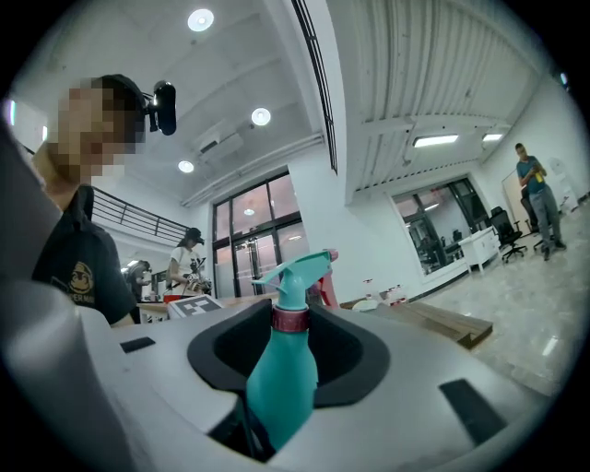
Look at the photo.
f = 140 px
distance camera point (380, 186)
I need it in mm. approx. 2972 millimeters
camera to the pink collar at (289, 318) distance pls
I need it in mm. approx. 98 millimeters
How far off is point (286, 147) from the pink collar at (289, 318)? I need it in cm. approx. 428.2 centimeters
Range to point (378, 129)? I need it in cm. approx. 149.3 centimeters
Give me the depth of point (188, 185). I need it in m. approx. 4.111 meters
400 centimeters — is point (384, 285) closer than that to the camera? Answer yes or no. yes
